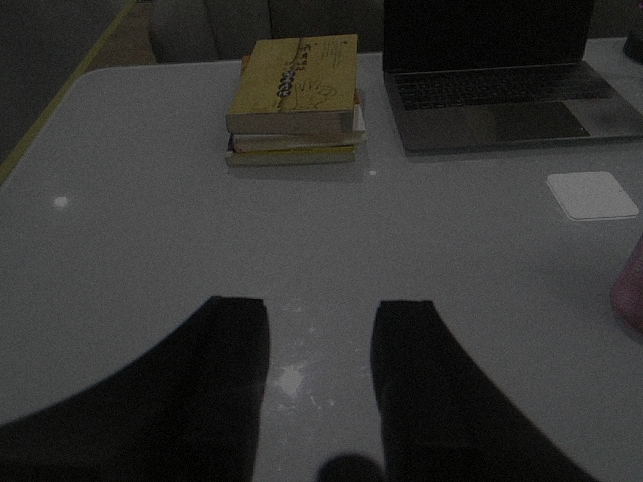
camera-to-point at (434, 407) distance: 0.079 meters
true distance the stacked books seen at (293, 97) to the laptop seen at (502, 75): 0.331 meters
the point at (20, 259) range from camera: 0.487 meters
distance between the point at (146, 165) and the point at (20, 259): 0.175 meters
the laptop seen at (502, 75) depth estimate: 0.715 meters
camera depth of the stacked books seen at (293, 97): 0.576 meters
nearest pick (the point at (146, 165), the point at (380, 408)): the point at (380, 408)
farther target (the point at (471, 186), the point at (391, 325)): the point at (471, 186)
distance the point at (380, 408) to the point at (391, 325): 0.016 meters
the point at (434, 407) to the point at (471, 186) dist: 0.494 meters
